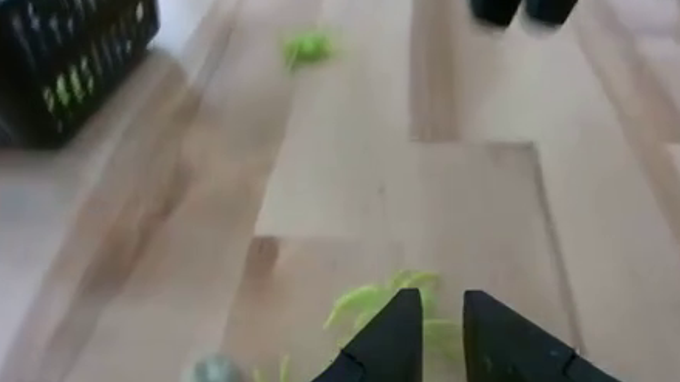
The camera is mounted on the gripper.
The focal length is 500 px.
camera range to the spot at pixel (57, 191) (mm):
171
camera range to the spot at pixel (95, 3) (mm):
188
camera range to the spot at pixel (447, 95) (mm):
191
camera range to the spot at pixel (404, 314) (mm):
88
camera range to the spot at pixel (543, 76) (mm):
195
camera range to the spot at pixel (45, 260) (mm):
149
